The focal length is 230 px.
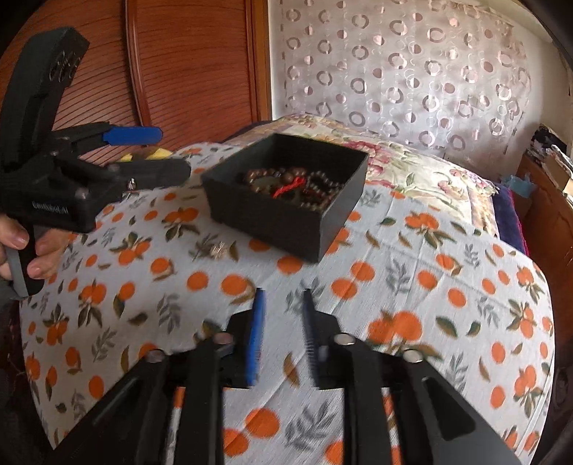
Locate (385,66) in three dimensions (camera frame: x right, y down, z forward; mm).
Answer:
(815, -1381, 1343)

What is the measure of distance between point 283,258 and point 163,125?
0.914 meters

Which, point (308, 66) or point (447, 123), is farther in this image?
point (308, 66)

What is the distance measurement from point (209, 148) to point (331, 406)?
43.4cm

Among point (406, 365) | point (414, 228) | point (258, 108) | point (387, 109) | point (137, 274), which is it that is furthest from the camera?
point (387, 109)

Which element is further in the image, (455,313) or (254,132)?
(254,132)

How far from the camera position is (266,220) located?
0.604ft

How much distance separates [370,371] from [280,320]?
0.100m

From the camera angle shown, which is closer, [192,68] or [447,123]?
[192,68]

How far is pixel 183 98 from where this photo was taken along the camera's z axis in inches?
31.29

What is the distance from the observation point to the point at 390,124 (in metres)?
1.663

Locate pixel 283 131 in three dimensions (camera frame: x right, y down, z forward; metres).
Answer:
(-0.013, -0.544, 1.121)

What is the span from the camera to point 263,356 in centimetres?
13.3

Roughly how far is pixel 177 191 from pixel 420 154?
1208 mm

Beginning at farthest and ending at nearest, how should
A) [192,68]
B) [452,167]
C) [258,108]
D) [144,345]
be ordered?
[258,108], [452,167], [192,68], [144,345]

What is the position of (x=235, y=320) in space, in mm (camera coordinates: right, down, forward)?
(-21, 37, 88)

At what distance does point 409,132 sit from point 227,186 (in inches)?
78.72

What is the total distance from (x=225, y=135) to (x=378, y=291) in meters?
1.185

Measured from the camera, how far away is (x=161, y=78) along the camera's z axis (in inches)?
25.49

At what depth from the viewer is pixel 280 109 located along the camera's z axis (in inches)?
83.47

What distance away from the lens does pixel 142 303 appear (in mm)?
160

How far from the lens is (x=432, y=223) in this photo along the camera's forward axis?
0.725 ft

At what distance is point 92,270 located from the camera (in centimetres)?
18.6
